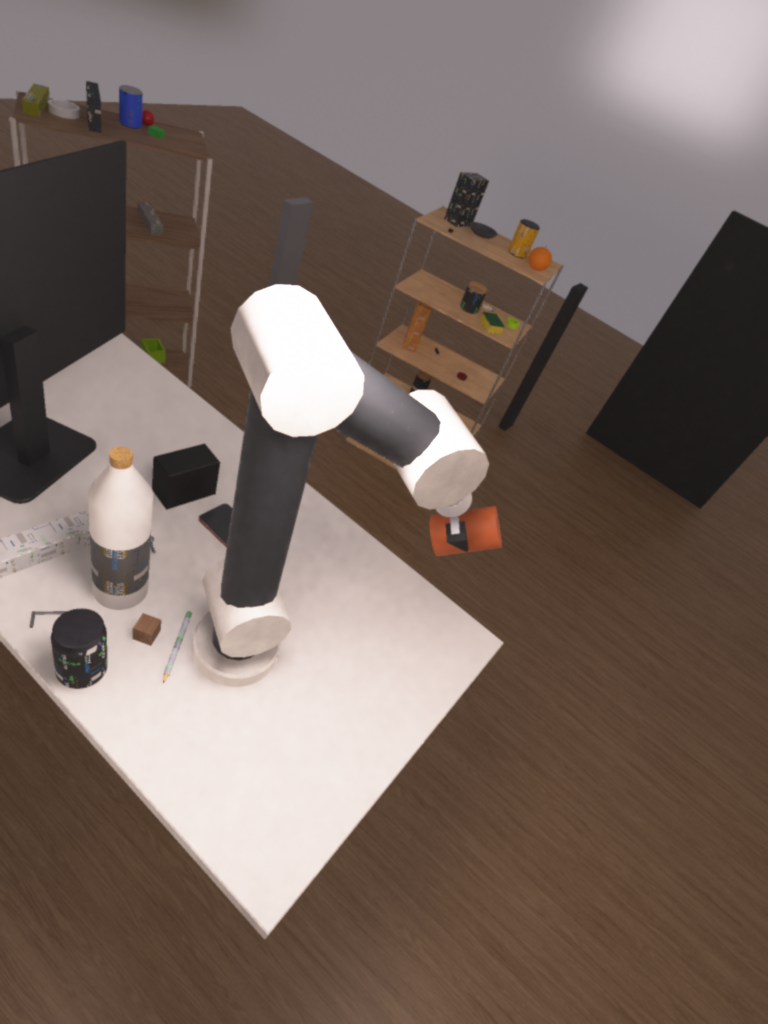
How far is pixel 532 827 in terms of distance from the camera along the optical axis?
1827 mm

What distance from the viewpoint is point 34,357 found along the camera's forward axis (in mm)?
1053

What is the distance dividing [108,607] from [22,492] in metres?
0.298

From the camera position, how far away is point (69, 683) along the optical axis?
907 millimetres

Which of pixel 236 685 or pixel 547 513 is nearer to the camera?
pixel 236 685

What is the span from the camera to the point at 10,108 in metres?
4.351

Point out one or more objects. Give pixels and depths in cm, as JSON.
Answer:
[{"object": "bottle", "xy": [120, 532], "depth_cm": 90.2}, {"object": "pen", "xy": [177, 645], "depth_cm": 100.9}]

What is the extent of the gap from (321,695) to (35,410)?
0.724 metres

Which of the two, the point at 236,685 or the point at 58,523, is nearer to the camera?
the point at 236,685

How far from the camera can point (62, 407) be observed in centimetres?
132.3

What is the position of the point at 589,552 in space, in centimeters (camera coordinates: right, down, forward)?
(93.2, 18.4, 280.0)

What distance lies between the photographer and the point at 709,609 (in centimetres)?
276.8

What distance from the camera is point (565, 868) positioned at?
1.772m

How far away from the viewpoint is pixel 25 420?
1102mm

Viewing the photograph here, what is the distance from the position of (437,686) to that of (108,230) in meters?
1.025

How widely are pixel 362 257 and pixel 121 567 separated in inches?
152.63

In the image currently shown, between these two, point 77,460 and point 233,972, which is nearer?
point 77,460

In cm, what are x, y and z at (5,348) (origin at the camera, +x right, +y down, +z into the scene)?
(-61.5, -26.6, 100.3)
